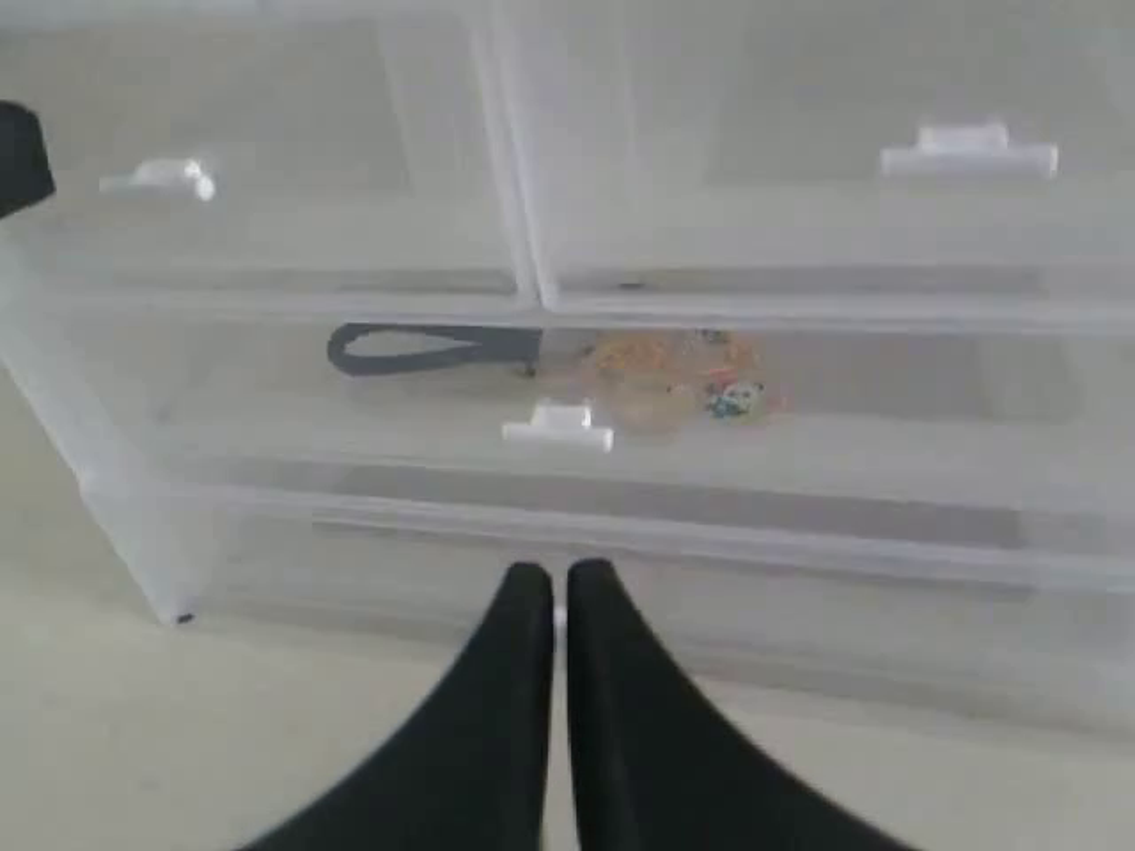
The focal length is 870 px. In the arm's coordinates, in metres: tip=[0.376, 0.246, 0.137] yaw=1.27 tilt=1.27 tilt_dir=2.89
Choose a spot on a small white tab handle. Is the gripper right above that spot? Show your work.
Small white tab handle: at (555, 426)
Where the gripper would land: below the picture
Offset right in the picture ≈ -0.011 m
Offset up in the picture ≈ 0.118 m
Picture right, in the arm's axes = (cos(yaw), sin(yaw)) = (cos(1.27), sin(1.27)) = (0.296, 0.955)
Picture up, in the arm's axes = (-sin(yaw), cos(yaw)) = (-0.955, 0.296)
Move = offset right * picture right + offset up * picture up = -0.011 * (0.296, 0.955) + 0.118 * (-0.955, 0.296) = (-0.116, 0.024) m
Goal = tip + move = (0.376, 0.246) + (-0.116, 0.024) = (0.260, 0.270) m
Length of the move = sqrt((-0.116)^2 + 0.024^2) = 0.118 m
Lined up (within 0.02 m)? 0.118 >= 0.02, so no
